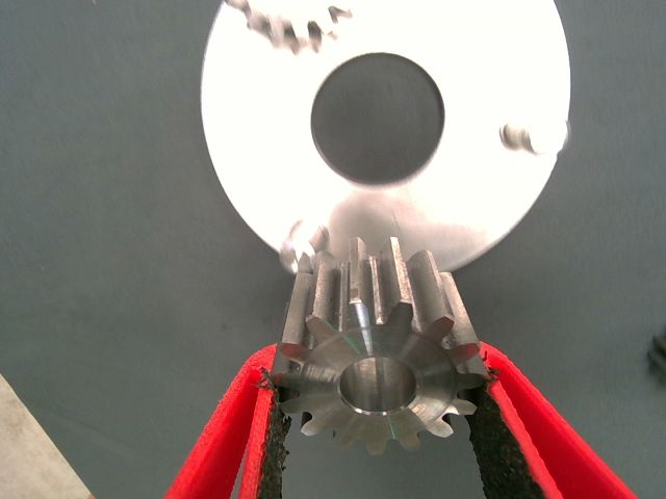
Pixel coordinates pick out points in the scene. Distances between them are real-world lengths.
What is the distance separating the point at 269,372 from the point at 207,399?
0.166 metres

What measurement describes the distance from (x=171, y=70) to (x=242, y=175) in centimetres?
4.9

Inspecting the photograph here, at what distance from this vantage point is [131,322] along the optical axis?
0.207 m

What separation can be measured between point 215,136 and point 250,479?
0.426ft

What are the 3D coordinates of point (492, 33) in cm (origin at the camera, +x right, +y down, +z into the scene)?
(5.3, -7.5, 13.3)

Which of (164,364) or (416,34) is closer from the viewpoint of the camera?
(416,34)

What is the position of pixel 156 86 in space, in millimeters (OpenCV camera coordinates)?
(-71, -68, 159)

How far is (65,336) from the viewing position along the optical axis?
0.709ft

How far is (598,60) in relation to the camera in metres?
0.138

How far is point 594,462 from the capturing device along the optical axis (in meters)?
0.060

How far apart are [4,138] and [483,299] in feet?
0.737

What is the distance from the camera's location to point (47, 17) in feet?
0.505

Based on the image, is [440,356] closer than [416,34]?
Yes

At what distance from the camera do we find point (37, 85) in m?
0.164

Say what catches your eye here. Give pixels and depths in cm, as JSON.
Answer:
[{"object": "seated gear", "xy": [292, 25], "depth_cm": 11.5}]

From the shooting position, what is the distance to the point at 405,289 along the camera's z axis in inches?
2.96

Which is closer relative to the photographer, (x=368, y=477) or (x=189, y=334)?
(x=189, y=334)

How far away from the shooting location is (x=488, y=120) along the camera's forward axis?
143 millimetres
